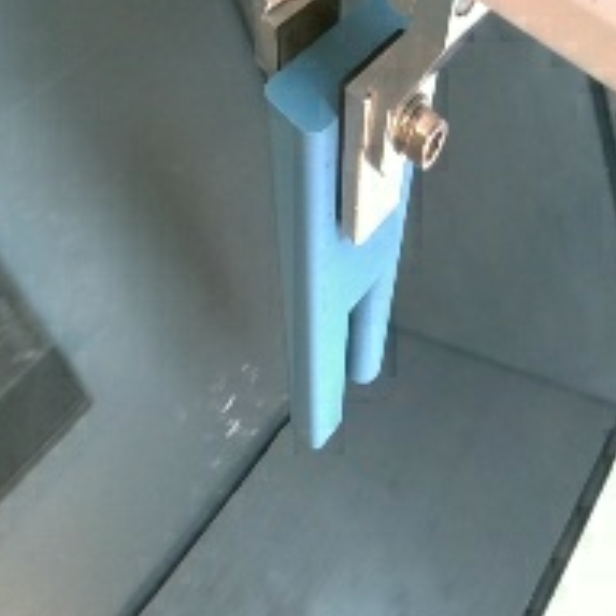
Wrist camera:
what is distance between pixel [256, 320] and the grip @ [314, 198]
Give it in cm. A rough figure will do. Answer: about 26 centimetres
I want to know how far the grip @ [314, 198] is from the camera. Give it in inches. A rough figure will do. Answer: about 5 inches
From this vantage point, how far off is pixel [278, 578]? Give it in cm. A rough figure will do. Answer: about 37 centimetres
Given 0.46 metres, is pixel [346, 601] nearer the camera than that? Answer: yes
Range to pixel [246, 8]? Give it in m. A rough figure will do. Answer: about 0.36 metres
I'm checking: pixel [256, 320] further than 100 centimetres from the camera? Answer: no
